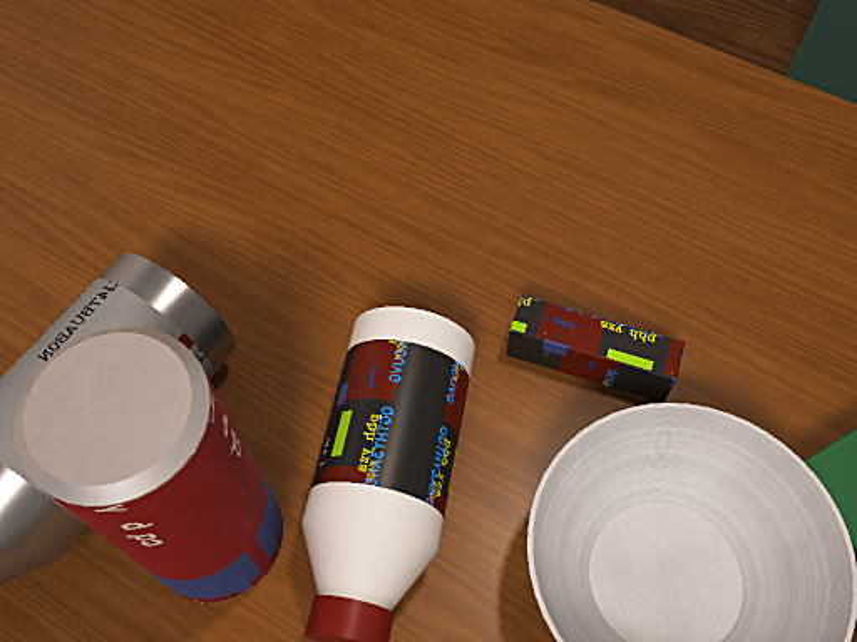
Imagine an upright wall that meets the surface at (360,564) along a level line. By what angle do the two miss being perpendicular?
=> 28 degrees.
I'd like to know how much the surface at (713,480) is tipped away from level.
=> 53 degrees.
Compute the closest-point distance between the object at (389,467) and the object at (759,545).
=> 3.4 centimetres.
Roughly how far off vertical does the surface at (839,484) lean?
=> 90 degrees.
